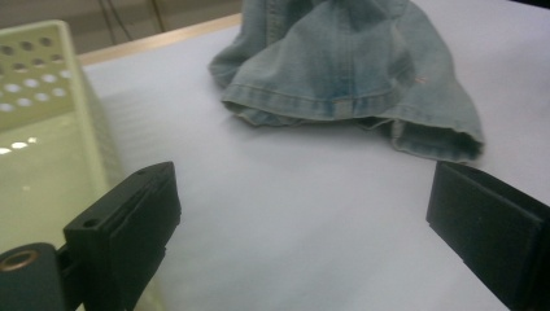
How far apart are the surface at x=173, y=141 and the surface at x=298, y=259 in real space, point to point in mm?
Best guess: 156 mm.
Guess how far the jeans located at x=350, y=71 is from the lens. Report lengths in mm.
Roughly 231 mm from the viewpoint.
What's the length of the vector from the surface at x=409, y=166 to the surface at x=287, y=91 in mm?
Just about 118 mm.
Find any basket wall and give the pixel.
x=40, y=84
